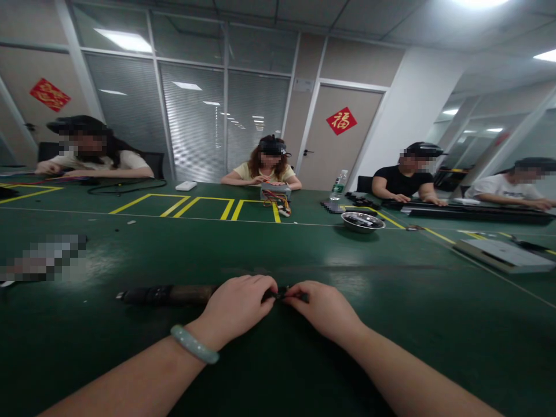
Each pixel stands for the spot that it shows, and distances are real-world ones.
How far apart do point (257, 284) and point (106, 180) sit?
46.95 inches

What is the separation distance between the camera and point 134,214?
64.0cm

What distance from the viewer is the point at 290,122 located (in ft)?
8.227

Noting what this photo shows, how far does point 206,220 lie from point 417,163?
144.3cm

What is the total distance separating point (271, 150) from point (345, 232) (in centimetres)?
77.8

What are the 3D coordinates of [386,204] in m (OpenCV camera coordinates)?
(0.634, -0.035, 1.073)

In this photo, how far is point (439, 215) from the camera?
982mm

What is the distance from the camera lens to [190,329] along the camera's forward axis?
22.6 cm

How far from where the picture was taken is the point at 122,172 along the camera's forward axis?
1075 mm

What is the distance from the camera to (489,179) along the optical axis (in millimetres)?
1675

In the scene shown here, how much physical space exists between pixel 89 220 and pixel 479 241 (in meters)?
1.333

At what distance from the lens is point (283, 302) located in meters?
0.335

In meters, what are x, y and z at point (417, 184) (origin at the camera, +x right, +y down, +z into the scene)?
(1.080, -0.252, 1.435)

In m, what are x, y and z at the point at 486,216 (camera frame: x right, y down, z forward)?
(1.137, 0.061, 1.021)

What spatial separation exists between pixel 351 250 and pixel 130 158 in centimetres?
146.1

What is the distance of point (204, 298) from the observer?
11.91 inches

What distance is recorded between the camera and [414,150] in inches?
48.97

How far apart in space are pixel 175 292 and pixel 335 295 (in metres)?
0.269
